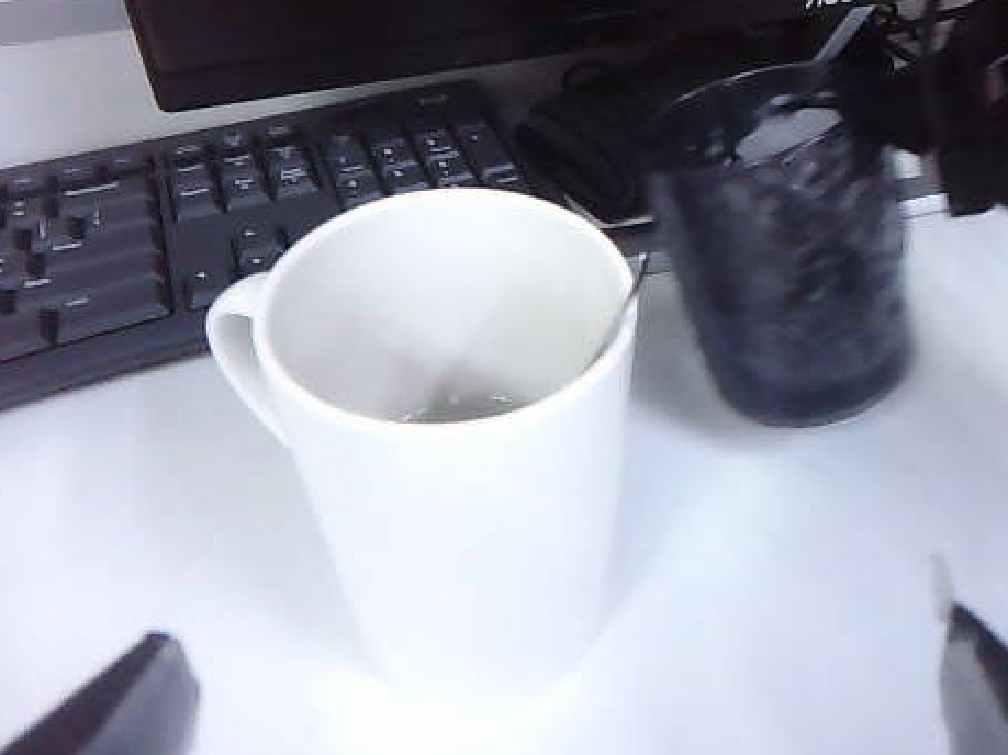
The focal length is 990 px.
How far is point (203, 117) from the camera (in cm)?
46.5
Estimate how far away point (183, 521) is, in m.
0.320
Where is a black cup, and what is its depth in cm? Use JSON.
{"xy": [774, 200], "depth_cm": 28.3}
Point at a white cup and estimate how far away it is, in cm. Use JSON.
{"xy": [466, 530], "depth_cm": 21.5}
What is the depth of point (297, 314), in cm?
23.1
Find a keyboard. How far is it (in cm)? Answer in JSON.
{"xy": [80, 266], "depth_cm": 37.8}
